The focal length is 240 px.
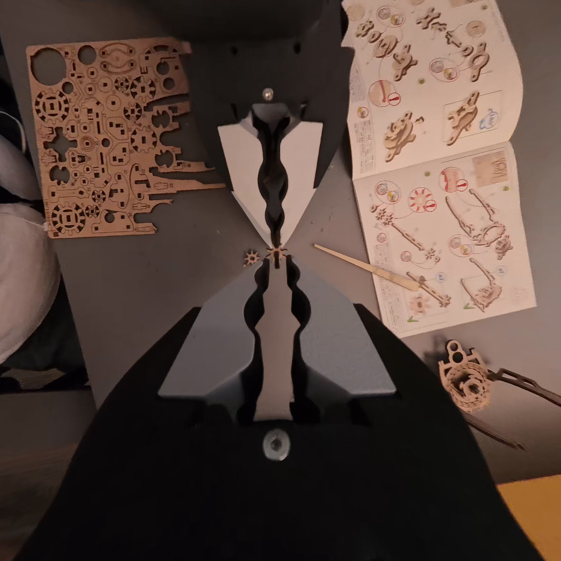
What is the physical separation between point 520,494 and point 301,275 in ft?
1.04

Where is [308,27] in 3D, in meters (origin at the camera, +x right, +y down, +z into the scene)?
(0.008, -0.071, 0.065)

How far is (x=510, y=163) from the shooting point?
20.9 centimetres

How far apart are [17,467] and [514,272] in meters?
1.74

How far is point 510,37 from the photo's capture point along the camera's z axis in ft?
0.66

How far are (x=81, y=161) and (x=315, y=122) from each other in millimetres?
212

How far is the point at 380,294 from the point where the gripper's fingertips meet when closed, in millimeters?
121

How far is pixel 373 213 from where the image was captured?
215 mm

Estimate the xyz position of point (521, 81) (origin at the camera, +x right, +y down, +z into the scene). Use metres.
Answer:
(0.209, -0.172, 0.204)

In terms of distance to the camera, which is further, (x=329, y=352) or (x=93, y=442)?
(x=329, y=352)

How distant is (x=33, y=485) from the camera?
3.260 feet

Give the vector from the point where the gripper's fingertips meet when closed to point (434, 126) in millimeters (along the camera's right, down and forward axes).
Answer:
(130, -115, 43)

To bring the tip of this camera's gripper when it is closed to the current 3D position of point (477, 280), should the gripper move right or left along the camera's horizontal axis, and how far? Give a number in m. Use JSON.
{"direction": "right", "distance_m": 0.186}

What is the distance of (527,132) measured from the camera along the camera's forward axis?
8.19 inches

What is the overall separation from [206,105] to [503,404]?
35.4 centimetres

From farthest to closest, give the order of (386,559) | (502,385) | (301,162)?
1. (502,385)
2. (301,162)
3. (386,559)

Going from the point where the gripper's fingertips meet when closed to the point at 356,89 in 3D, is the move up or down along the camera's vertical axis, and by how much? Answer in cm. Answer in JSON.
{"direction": "up", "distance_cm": 14.4}

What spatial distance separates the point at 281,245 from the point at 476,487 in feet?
0.60

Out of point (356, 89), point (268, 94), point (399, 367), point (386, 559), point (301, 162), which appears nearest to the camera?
point (386, 559)

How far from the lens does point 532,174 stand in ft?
0.69

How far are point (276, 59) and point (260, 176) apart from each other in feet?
0.21

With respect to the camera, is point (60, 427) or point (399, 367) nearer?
point (399, 367)

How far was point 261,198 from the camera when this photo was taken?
0.17m

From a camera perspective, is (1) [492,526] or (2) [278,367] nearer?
(1) [492,526]

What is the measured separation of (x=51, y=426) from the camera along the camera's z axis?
347 millimetres

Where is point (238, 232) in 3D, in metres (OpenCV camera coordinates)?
(-0.039, -0.045, 0.219)

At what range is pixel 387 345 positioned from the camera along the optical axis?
3.07 inches
